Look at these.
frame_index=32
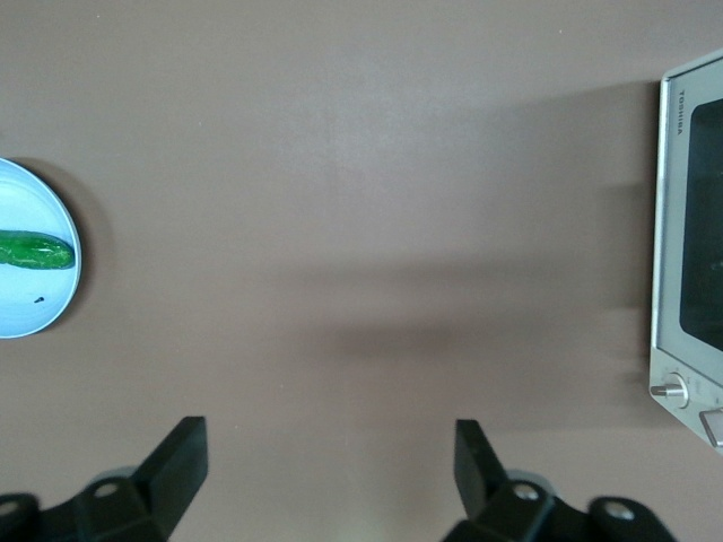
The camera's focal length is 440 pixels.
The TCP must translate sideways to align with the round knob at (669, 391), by 32.6 cm to the right.
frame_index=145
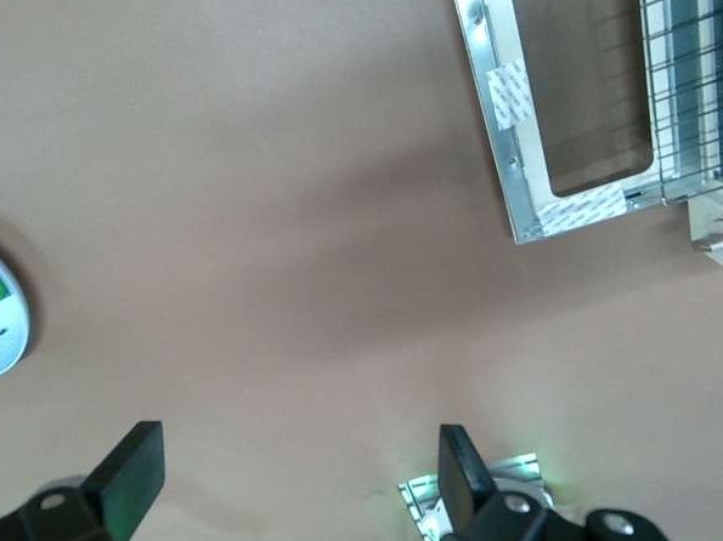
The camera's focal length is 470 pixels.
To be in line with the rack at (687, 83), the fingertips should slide 29.2 cm to the right.
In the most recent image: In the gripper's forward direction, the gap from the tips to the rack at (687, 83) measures 24.9 cm.
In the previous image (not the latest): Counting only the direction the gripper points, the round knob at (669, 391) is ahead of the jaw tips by 28.8 cm.
